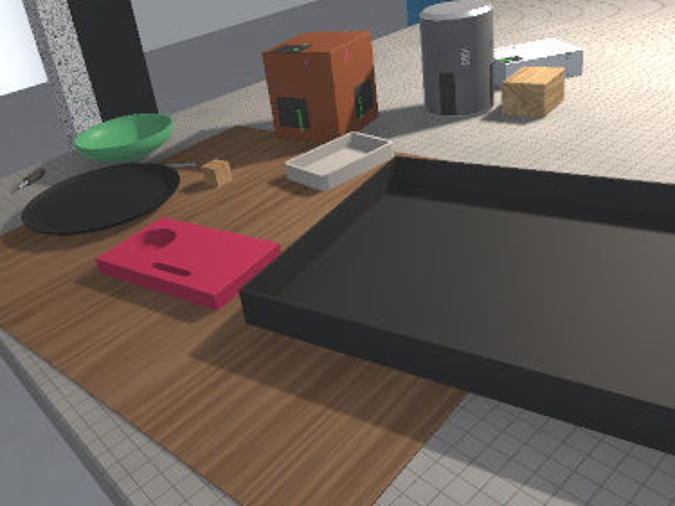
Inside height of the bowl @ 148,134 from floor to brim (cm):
2.7 cm
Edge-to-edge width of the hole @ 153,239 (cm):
3.7 cm
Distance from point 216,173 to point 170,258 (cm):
15.3 cm
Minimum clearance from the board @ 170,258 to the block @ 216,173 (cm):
8.5 cm
